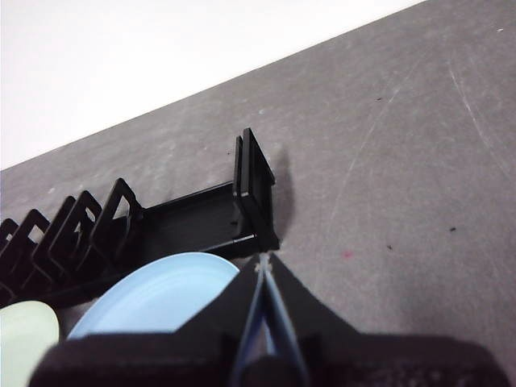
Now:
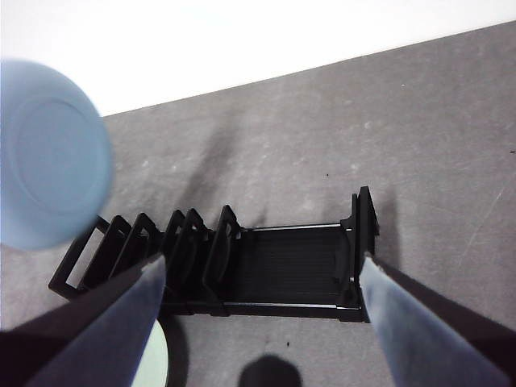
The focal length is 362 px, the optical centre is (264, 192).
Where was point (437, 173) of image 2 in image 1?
[320, 128]
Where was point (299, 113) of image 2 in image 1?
[202, 117]
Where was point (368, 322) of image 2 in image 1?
[266, 250]
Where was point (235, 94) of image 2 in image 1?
[144, 118]
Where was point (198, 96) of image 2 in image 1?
[109, 128]
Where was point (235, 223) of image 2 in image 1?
[134, 201]
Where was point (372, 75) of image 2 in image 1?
[264, 79]
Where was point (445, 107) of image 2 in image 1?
[323, 85]
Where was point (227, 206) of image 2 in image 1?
[121, 180]
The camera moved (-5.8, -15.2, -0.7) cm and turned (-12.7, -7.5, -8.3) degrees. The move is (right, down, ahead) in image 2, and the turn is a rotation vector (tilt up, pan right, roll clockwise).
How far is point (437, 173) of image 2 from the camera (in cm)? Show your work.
In image 1: (320, 128)
Lens distortion: small
Without the rotation = (320, 128) rotated by (12.7, 7.5, 8.3) degrees = (391, 51)
Disparity in y = 51 - 173 = -122 px
Pixels from centre = 51 - 192 = -141 px
Depth = (focal length × move down - pixels from centre × move ahead) / disparity = (362 × (-15.2) - (-141) × (-0.7)) / (-122) = (-5502.4 - 98.7) / (-122) = -5601.1 / (-122) = 45.9 cm
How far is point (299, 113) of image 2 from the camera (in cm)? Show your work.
In image 1: (202, 117)
Lens distortion: small
Without the rotation = (202, 117) rotated by (12.7, 7.5, 8.3) degrees = (265, 24)
Disparity in y = 24 - 113 = -89 px
Pixels from centre = 24 - 192 = -168 px
Depth = (focal length × move down - pixels from centre × move ahead) / disparity = (362 × (-15.2) - (-168) × (-0.7)) / (-89) = (-5502.4 - 117.6) / (-89) = -5620 / (-89) = 63.1 cm
